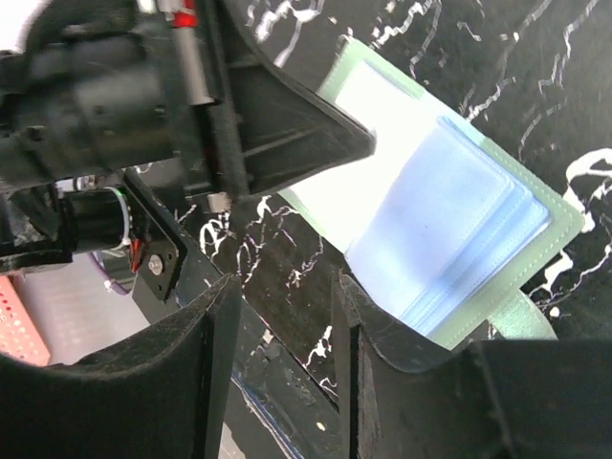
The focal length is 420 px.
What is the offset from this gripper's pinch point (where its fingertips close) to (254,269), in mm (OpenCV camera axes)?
(-31, 11, 170)

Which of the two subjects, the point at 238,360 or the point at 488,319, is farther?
the point at 238,360

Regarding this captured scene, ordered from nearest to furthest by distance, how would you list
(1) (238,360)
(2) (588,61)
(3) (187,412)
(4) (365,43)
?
(3) (187,412)
(2) (588,61)
(4) (365,43)
(1) (238,360)

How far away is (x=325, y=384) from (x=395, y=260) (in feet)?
0.379

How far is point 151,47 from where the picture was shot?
0.151m

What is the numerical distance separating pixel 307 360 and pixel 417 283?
0.116 m

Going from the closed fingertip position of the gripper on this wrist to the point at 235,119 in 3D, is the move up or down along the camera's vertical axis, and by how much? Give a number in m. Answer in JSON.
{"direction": "up", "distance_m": 0.070}

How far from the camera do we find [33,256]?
332 millimetres

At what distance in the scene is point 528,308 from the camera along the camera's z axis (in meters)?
0.198

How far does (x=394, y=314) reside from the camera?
0.227m

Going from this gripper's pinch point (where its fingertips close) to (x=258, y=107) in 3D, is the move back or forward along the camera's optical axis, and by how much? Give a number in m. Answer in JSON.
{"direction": "forward", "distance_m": 0.044}

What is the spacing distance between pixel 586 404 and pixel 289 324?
28.0 cm

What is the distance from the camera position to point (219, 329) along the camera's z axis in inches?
4.18

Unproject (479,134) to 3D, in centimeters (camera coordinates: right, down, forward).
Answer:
(8.3, -4.5, 19.8)

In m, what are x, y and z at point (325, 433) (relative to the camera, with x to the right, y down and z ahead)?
(0.014, 0.146, 0.294)

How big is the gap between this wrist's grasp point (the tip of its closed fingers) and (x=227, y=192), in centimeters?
6.6

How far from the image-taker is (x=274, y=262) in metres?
0.304

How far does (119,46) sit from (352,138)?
11.7cm

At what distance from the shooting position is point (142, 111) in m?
0.168

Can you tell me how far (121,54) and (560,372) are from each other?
179 mm

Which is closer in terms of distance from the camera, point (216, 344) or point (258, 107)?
point (216, 344)

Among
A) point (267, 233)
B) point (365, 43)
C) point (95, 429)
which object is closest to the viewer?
point (95, 429)

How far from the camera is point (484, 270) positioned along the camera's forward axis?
20.2cm

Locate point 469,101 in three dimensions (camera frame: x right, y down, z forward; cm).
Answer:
(8.0, -6.3, 20.4)

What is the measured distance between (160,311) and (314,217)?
0.775ft

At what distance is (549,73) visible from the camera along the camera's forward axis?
7.12 inches

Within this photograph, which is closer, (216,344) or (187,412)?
(187,412)
